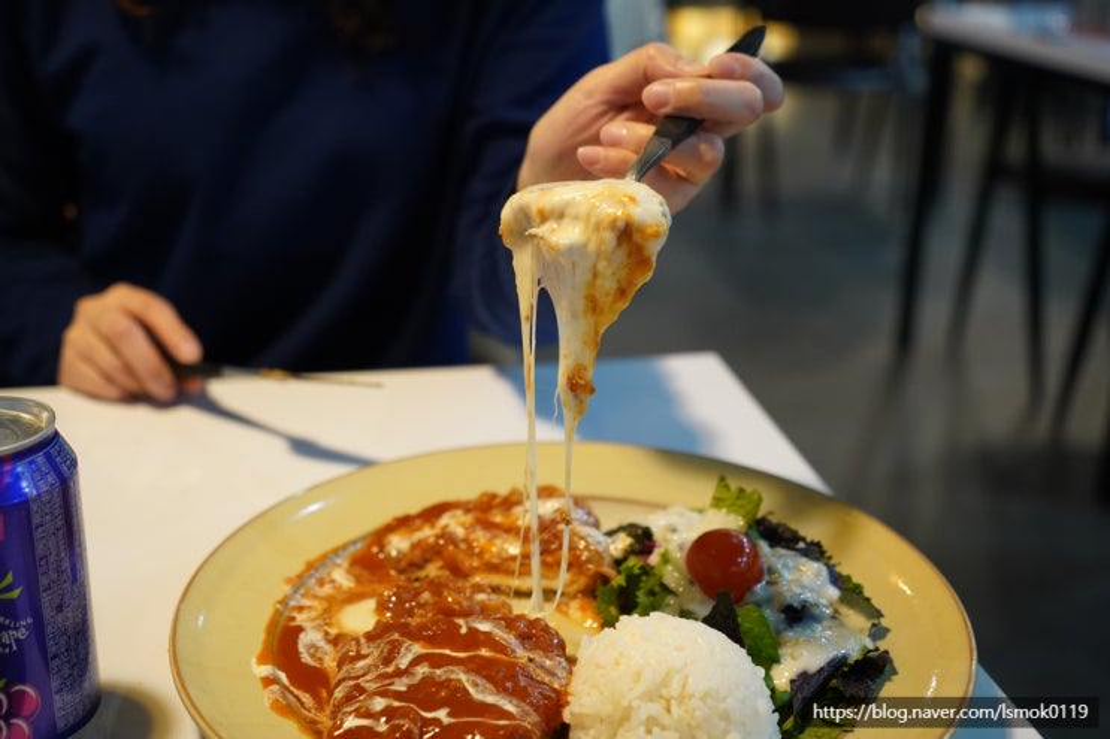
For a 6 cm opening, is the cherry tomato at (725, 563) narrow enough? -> Yes
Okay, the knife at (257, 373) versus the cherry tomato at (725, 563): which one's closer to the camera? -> The nearer to the camera, of the knife at (257, 373) and the cherry tomato at (725, 563), is the cherry tomato.
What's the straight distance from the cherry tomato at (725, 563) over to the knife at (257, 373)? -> Straight-line distance, the cherry tomato at (725, 563) to the knife at (257, 373): 312 mm.
